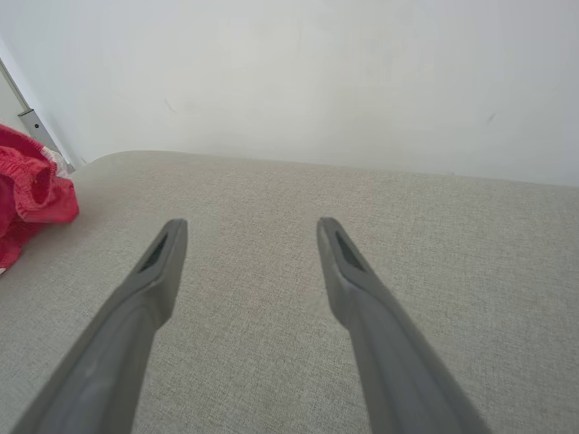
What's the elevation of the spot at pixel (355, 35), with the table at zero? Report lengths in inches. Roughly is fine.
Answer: It's 4 inches up.
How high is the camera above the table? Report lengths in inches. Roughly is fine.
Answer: The camera is at 8 inches.
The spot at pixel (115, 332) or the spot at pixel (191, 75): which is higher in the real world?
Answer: It's the spot at pixel (115, 332).
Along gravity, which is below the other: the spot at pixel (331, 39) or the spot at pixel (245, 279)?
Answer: It's the spot at pixel (245, 279).
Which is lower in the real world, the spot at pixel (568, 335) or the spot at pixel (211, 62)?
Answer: It's the spot at pixel (568, 335).
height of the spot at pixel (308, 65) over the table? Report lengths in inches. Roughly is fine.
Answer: It's 3 inches up.
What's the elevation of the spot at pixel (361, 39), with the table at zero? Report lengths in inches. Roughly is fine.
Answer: It's 4 inches up.
